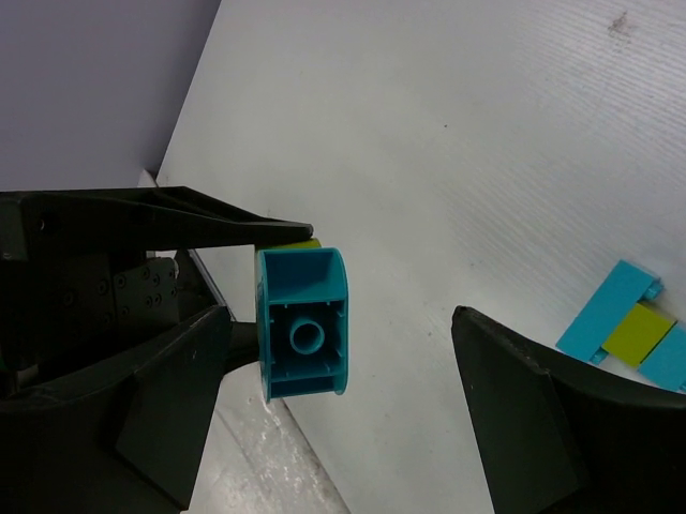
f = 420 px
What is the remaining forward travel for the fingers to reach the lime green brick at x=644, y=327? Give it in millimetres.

approximately 38 mm

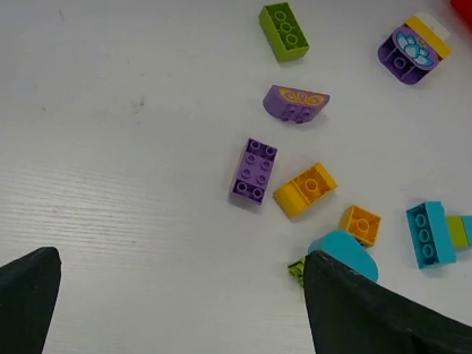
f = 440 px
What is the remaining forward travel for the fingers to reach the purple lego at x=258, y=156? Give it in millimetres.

approximately 232 mm

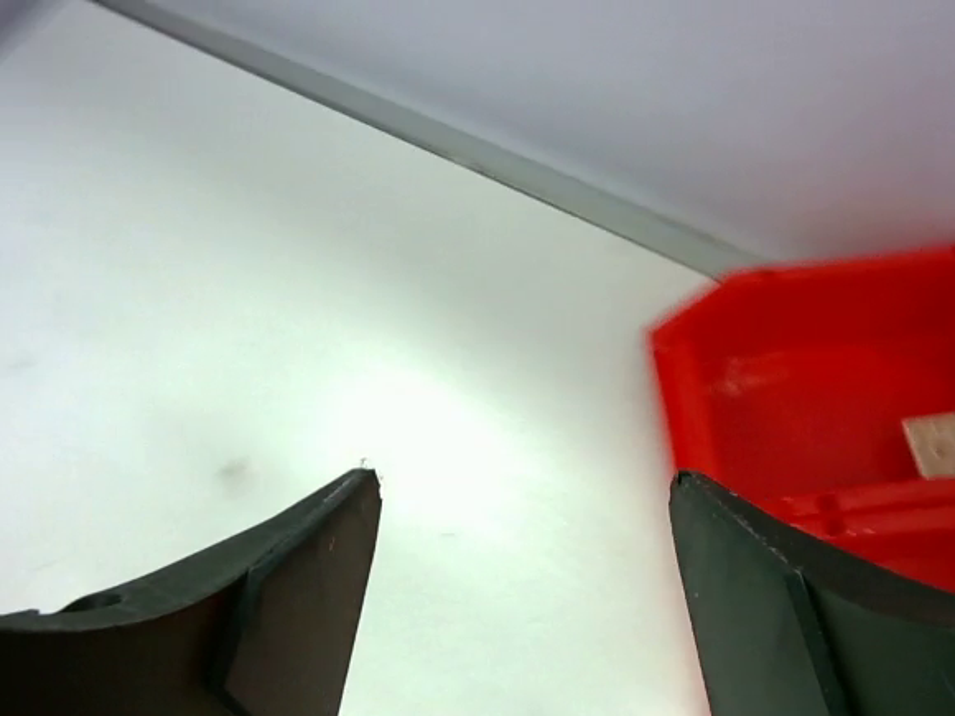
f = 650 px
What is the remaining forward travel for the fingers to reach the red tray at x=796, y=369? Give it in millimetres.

approximately 168 mm

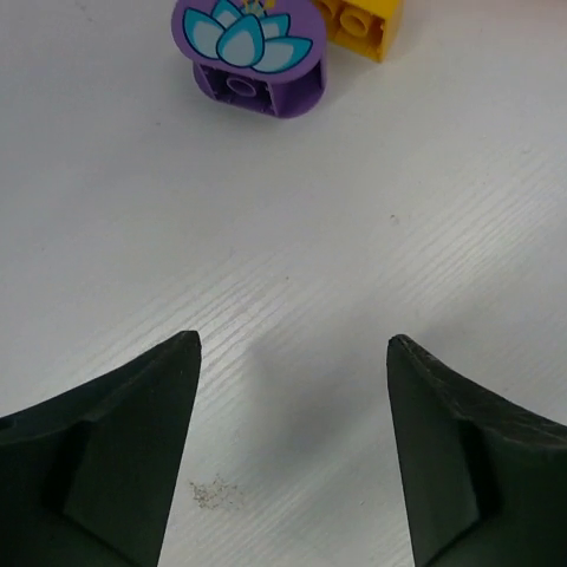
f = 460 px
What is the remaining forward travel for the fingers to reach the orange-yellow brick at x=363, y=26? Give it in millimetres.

approximately 130 mm

